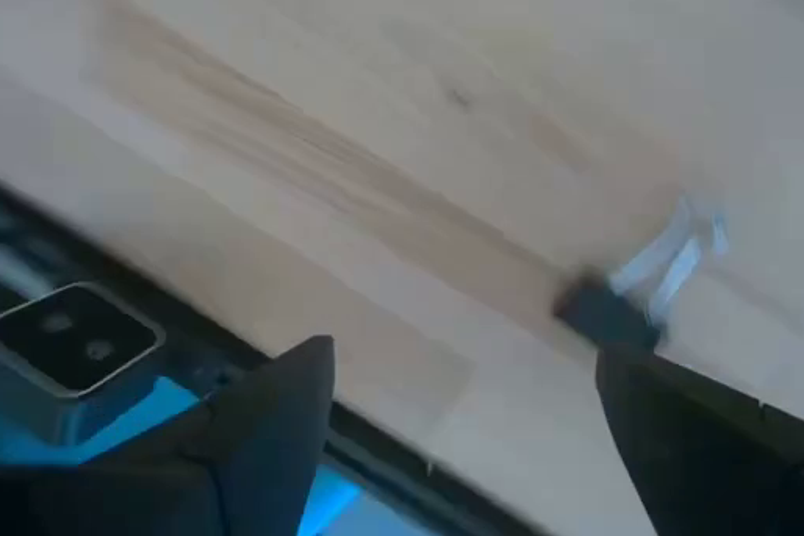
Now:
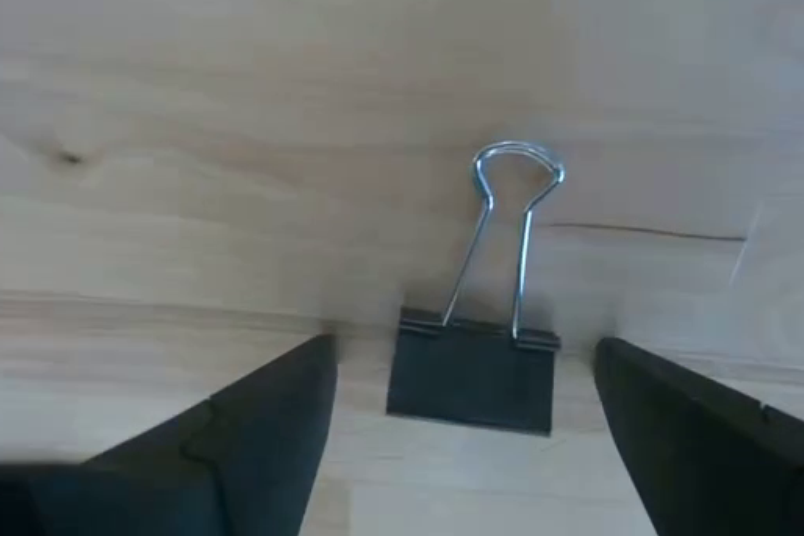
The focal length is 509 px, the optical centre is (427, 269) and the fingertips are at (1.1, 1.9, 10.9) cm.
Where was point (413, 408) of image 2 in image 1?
[568, 323]
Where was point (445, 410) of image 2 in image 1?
[590, 332]
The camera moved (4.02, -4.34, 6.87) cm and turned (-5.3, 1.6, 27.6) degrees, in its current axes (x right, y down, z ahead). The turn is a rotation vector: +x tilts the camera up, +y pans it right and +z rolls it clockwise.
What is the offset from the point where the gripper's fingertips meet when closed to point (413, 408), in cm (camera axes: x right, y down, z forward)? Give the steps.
Same point in image 1: (568, 323)
Lens distortion: small
Without the rotation = (568, 323) rotated by (5.3, -1.6, -27.6) degrees = (551, 210)
Parallax in y = 210 - 408 = -198 px
Pixels from centre = 210 - 269 = -59 px
Depth = (focal length * move down - pixels from centre * move ahead) / parallax = (509 * (-4.34) - (-59) * 6.87) / (-198) = (-2209.06 - (-405.33)) / (-198) = -1803.73 / (-198) = 9.1 cm
Right of the camera = (x - centre x) * depth / focal length = (413 - 427) * 9.1 / 509 = -0.3 cm
Down from the camera = (y - centre y) * depth / focal length = (408 - 269) * 9.1 / 509 = 2.5 cm
Offset = (right, down, depth) - fingertips = (-0.3, 2.5, 9.1) - (1.1, 1.9, 10.9) = (-1.4, 0.6, -1.8) cm
If I closed now, would that point be between the fingertips? yes
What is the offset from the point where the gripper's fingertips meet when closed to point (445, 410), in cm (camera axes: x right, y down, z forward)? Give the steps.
Same point in image 1: (590, 332)
Lens distortion: small
Without the rotation = (590, 332) rotated by (5.3, -1.6, -27.6) degrees = (574, 208)
Parallax in y = 208 - 410 = -202 px
Pixels from centre = 208 - 269 = -61 px
Depth = (focal length * move down - pixels from centre * move ahead) / parallax = (509 * (-4.34) - (-61) * 6.87) / (-202) = (-2209.06 - (-419.07)) / (-202) = -1789.99 / (-202) = 8.9 cm
Right of the camera = (x - centre x) * depth / focal length = (445 - 427) * 8.9 / 509 = 0.3 cm
Down from the camera = (y - centre y) * depth / focal length = (410 - 269) * 8.9 / 509 = 2.5 cm
Offset = (right, down, depth) - fingertips = (0.3, 2.5, 8.9) - (1.1, 1.9, 10.9) = (-0.8, 0.6, -2.0) cm
If I closed now, would that point be between the fingertips? yes
